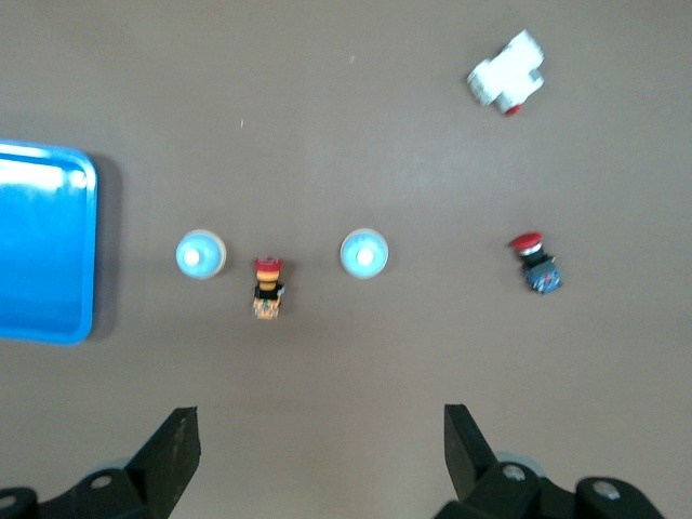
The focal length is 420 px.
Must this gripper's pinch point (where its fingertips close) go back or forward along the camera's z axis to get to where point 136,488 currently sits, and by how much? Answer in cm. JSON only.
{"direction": "back", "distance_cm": 5.4}

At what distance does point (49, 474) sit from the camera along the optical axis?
0.63 metres

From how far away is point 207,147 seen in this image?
0.56 meters

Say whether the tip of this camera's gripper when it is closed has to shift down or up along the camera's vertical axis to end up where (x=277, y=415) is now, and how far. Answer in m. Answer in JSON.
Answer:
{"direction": "down", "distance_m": 0.166}

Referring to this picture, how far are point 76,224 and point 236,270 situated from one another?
0.23m

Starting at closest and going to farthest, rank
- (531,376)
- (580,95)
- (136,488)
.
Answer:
1. (136,488)
2. (580,95)
3. (531,376)

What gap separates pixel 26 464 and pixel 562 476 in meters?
0.81

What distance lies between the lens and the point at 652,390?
0.59 meters

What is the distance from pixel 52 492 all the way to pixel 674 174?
1008mm

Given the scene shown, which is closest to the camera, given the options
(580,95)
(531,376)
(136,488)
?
(136,488)

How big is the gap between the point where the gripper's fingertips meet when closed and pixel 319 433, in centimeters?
49.0

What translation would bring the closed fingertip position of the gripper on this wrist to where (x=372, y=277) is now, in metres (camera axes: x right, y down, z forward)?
(0.044, -0.037, 0.417)

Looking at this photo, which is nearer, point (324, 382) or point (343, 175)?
point (343, 175)

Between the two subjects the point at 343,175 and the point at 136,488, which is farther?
the point at 343,175

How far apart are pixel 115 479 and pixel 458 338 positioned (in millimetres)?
533

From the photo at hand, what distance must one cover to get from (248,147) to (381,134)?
0.18m

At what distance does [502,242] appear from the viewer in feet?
1.87

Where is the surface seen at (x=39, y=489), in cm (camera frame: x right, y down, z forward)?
(-47.3, 34.9, 63.6)

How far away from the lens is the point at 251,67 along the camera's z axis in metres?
0.55

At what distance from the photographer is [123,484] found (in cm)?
10.2

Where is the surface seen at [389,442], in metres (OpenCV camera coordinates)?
(0.060, 0.267, 0.613)

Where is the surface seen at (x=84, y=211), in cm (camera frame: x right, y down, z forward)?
(-36.4, -6.9, 57.2)

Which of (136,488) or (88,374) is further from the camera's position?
(88,374)

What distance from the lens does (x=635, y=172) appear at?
0.55 m

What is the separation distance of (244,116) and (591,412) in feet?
2.10

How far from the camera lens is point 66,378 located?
610 millimetres

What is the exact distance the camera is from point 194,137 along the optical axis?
1.835ft
